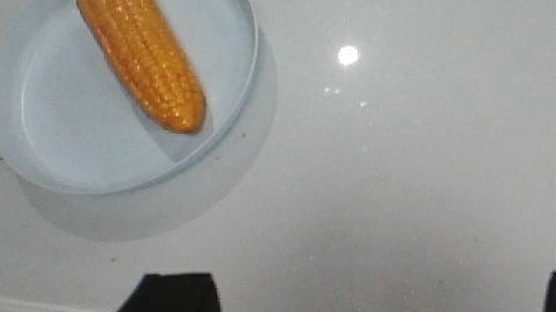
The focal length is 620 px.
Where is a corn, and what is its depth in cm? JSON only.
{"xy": [120, 9], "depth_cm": 38.5}
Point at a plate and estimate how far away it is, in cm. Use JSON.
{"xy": [66, 125], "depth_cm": 40.9}
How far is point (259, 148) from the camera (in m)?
0.39
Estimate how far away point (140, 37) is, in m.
0.38
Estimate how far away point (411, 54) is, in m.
0.39
